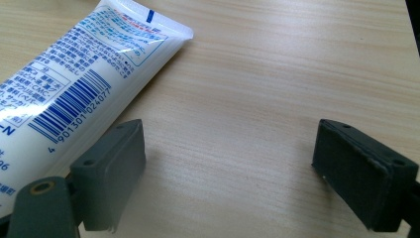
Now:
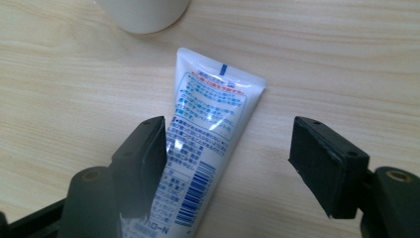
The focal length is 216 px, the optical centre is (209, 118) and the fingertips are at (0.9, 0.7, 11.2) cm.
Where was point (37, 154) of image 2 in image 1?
out of view
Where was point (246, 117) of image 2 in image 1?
[164, 57]
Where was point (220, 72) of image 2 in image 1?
[147, 19]
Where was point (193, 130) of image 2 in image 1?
[92, 40]
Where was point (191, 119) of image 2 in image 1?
[93, 32]
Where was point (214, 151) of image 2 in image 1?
[112, 66]
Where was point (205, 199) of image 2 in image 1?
[88, 118]
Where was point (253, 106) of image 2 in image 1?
[174, 50]
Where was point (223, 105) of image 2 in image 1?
[139, 37]
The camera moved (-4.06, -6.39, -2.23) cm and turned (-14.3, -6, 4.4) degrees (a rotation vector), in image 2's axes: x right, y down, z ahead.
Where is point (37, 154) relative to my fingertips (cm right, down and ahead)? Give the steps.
Match in image 1: out of view, so can't triangulate
Depth ≈ 16.4 cm
Right of the camera = (x − centre x) × depth ÷ focal length = (37 − 209) × 16.4 ÷ 216 = -13.1 cm
Down from the camera = (y − centre y) × depth ÷ focal length = (154 − 118) × 16.4 ÷ 216 = 2.7 cm
Offset = (right, down, depth) − fingertips = (-13.1, 2.7, 16.4) − (0.9, 0.7, 11.2) = (-14.0, 2.0, 5.2) cm
Would the fingertips close on that exact spot? no
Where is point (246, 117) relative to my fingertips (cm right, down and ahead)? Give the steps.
Match in image 1: (164, 57)
Lens distortion: small
With the camera's turn undone = (164, 57) rotated by (14.3, 6, -4.4) degrees = (177, -2)
Shift in y = -2 − 117 = -119 px
Pixels from centre = -2 − 118 = -120 px
Depth = (focal length × move down − pixels from centre × move ahead) ÷ shift = (216 × (-6.39) − (-120) × (-2.23)) ÷ (-119) = (-1380.24 − 267.6) ÷ (-119) = -1647.84 ÷ (-119) = 13.8 cm
Right of the camera = (x − centre x) × depth ÷ focal length = (246 − 209) × 13.8 ÷ 216 = 2.4 cm
Down from the camera = (y − centre y) × depth ÷ focal length = (117 − 118) × 13.8 ÷ 216 = -0.1 cm
Offset = (right, down, depth) − fingertips = (2.4, -0.1, 13.8) − (0.9, 0.7, 11.2) = (1.5, -0.8, 2.6) cm
Would the fingertips close on that exact spot? no
